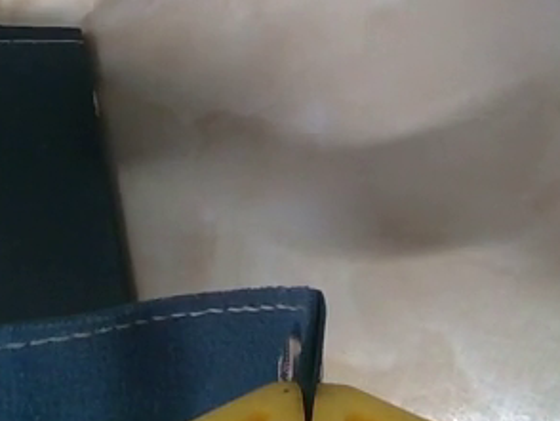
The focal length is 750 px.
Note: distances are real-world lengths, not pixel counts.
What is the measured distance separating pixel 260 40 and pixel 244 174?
25 millimetres

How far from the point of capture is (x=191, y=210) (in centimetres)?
15.0

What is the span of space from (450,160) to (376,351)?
0.122 ft

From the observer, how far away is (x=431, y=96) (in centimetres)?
11.3

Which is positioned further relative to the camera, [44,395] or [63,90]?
[63,90]

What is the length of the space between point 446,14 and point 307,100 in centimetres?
2.9

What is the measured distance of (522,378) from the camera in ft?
0.376

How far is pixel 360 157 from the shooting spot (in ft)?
0.403

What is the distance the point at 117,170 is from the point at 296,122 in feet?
0.162

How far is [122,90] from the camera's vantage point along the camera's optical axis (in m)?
0.154

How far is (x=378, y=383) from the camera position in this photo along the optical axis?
5.19 inches

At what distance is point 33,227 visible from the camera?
135 millimetres

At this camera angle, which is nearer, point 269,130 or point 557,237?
point 557,237

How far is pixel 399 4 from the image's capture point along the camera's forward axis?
112 mm

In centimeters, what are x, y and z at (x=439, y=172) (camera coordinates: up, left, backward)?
(0.6, -2.5, -11.5)

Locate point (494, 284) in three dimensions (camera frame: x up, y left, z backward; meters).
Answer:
(-0.011, -0.033, -0.114)

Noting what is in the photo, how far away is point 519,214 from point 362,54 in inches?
1.37

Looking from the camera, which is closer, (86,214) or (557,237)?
(557,237)

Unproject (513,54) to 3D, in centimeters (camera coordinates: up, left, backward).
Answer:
(2.2, -3.3, -10.3)

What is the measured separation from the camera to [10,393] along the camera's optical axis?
0.100 metres
